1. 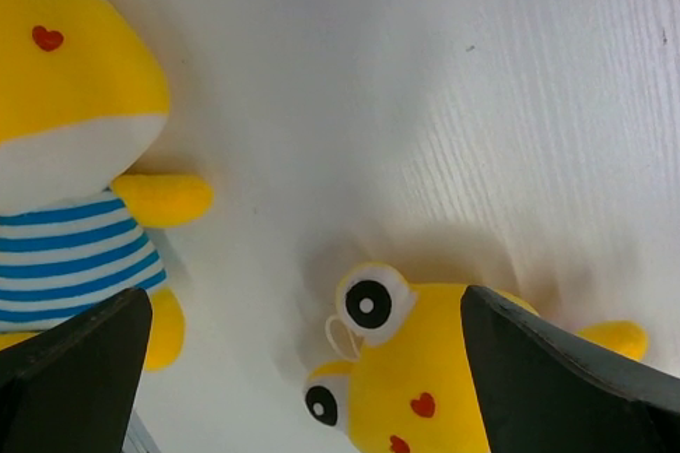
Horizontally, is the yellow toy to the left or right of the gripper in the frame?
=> left
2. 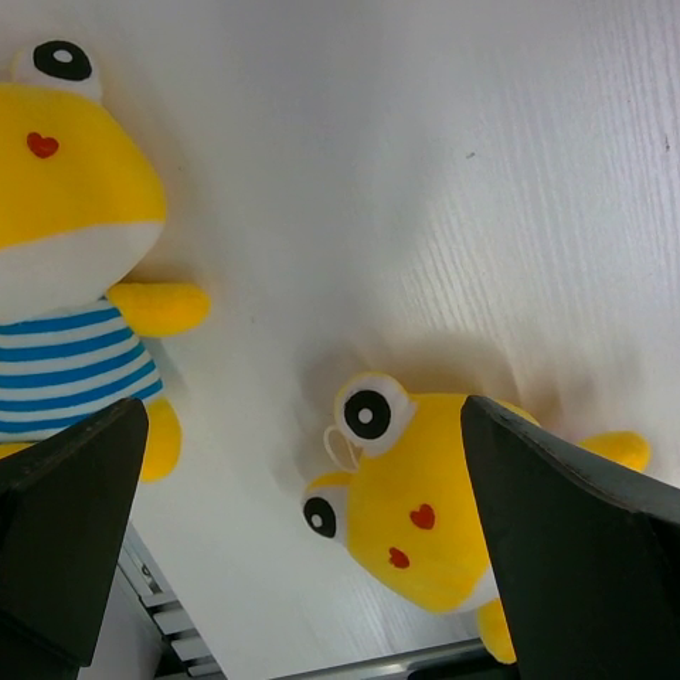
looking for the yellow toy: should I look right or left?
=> left
